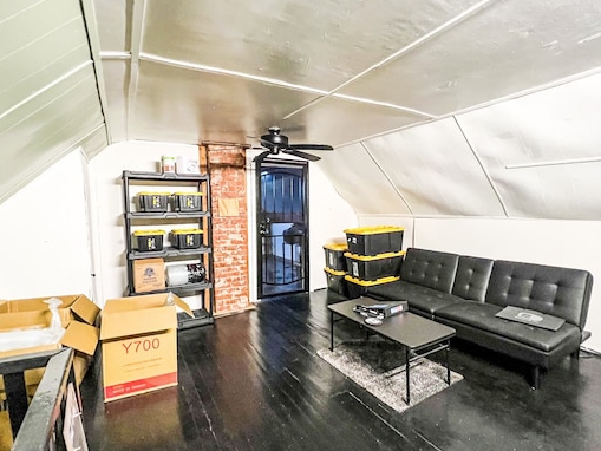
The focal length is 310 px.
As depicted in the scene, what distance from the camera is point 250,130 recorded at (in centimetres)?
340

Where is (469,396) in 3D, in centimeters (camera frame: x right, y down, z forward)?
(125, 126, 225)

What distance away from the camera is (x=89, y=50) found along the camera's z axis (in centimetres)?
145

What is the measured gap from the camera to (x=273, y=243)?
15.8ft

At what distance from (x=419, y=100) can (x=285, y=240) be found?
3.07m

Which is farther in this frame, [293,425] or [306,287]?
[306,287]

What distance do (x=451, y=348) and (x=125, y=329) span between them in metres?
2.95

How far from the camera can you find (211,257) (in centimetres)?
382

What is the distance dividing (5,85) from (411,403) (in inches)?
110

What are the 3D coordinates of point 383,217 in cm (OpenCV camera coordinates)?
(133, -12, 497)

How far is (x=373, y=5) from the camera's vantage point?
1299mm

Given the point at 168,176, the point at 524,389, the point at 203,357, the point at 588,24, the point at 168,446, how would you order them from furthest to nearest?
the point at 168,176, the point at 203,357, the point at 524,389, the point at 168,446, the point at 588,24

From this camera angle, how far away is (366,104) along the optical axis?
2.58 metres

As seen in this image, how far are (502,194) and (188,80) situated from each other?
10.3 feet

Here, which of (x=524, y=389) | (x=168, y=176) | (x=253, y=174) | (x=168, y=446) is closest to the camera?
(x=168, y=446)

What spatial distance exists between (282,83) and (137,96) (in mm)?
1090

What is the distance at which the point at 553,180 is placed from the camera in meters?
2.72

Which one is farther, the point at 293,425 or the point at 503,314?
the point at 503,314

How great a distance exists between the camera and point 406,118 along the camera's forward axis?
2.98 m

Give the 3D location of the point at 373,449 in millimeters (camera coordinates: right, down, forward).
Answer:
(428, 1316, 1782)

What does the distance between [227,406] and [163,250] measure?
1.95 m

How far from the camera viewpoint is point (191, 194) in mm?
3569
